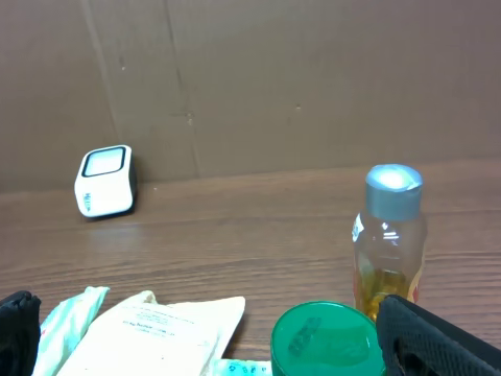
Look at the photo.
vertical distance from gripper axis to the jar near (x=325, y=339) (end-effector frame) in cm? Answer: 8.9 centimeters down
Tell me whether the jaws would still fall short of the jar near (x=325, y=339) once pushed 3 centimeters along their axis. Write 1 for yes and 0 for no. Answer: 1
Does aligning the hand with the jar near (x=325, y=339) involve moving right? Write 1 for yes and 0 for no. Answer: 1
